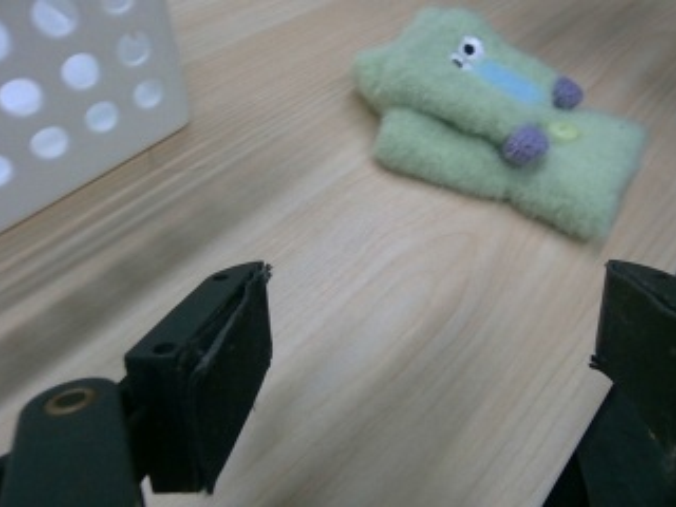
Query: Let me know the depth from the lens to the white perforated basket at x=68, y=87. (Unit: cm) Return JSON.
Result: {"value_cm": 11.6}
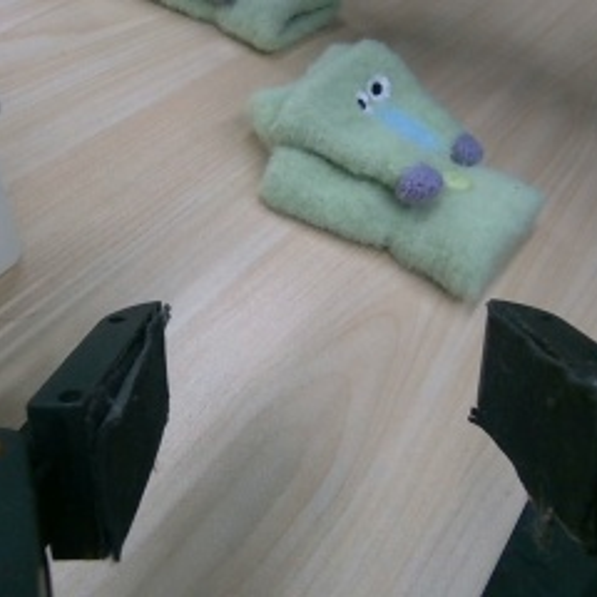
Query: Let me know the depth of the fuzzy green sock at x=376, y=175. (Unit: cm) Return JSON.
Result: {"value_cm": 18.8}
